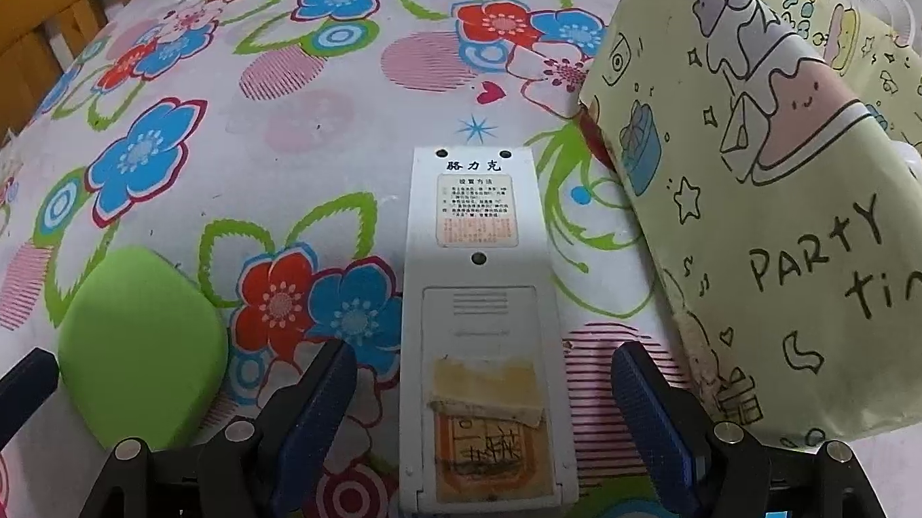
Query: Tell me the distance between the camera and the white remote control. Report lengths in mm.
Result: It's about 109 millimetres away.
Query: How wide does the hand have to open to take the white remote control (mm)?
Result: Roughly 43 millimetres.
